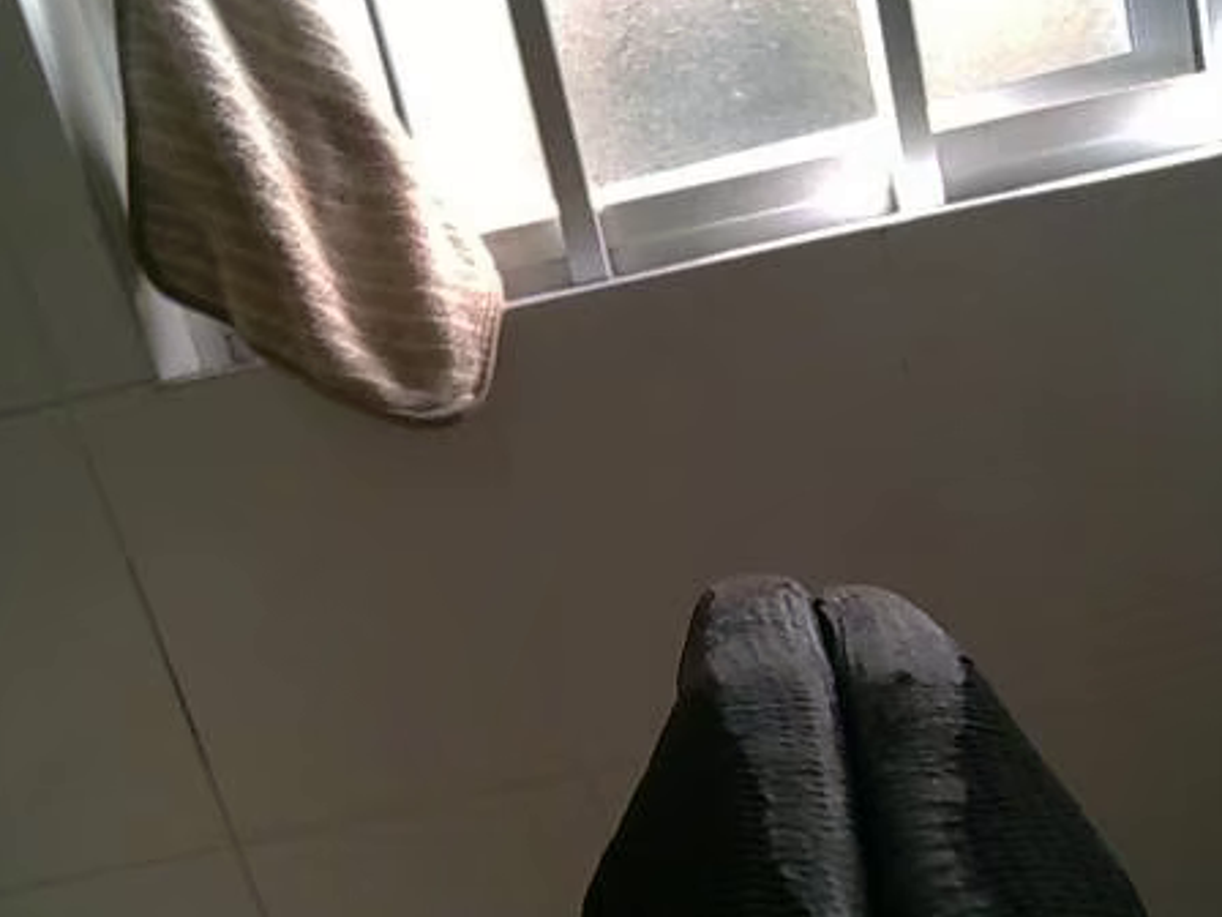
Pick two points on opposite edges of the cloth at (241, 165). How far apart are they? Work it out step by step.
Actual span ≈ 12.1 cm
Edge pixels: (134, 239), (363, 82)
Apparent span = sqrt((363 - 134)^2 + (239 - 82)^2) = 278 px
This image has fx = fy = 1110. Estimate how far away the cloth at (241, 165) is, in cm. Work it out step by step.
Depth = focal length * actual span / apparent span = 1110 * 12.1 / 278 = 48.3 cm
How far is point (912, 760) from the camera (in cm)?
6.8
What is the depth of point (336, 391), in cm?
45.2
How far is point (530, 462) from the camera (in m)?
0.499
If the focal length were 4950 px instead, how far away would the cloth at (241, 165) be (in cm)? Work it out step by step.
Depth = focal length * actual span / apparent span = 4950 * 12.1 / 278 = 215.4 cm
